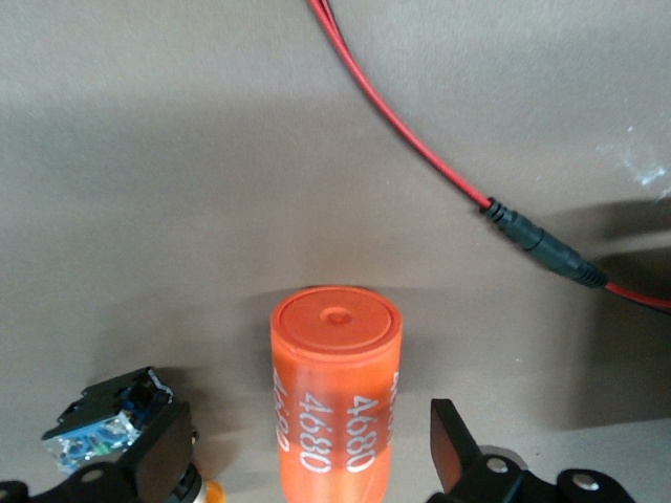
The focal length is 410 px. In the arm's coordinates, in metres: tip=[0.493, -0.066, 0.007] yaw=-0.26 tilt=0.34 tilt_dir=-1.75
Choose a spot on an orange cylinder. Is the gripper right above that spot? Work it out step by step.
Orange cylinder: at (336, 410)
Going straight down, the gripper lands at: (313, 409)
Offset right in the picture ≈ 0.009 m
Offset up in the picture ≈ 0.025 m
Picture right, in the arm's axes = (cos(yaw), sin(yaw)) = (cos(-0.26), sin(-0.26)) = (0.966, -0.257)
Picture up, in the arm's axes = (-sin(yaw), cos(yaw)) = (0.257, 0.966)
Move = offset right × picture right + offset up × picture up = 0.009 × (0.966, -0.257) + 0.025 × (0.257, 0.966) = (0.015, 0.022) m
New position = tip + move = (0.493, -0.066) + (0.015, 0.022) = (0.508, -0.044) m
Distance to move = √(0.015² + 0.022²) = 0.027 m
Lined up (within 0.02 m)? 0.027 ≥ 0.02, so no
